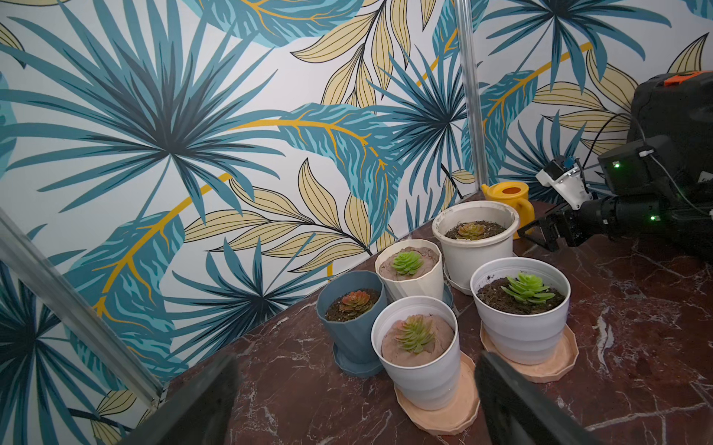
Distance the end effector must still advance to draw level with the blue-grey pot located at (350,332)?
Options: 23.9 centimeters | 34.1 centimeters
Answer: 23.9 centimeters
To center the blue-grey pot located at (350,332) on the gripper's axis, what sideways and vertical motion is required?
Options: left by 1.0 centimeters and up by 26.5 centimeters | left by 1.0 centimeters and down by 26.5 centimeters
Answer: left by 1.0 centimeters and down by 26.5 centimeters
